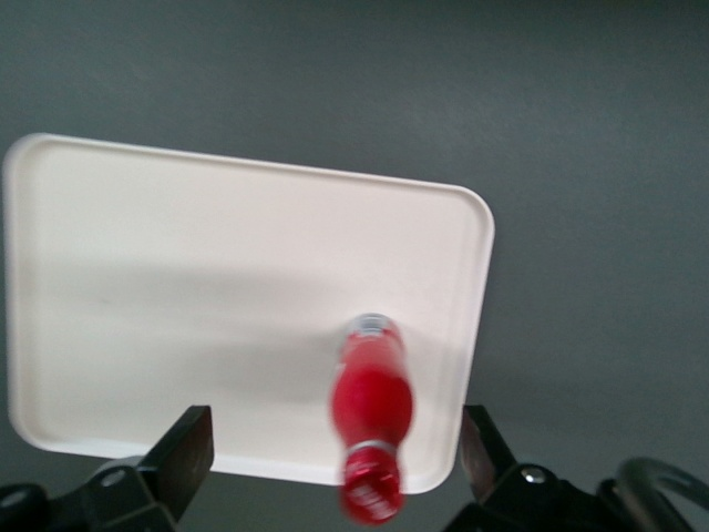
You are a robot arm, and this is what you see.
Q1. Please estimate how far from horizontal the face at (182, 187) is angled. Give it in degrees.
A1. 0

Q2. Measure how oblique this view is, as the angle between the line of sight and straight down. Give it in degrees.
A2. 9

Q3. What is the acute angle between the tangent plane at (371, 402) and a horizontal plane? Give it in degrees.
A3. 65

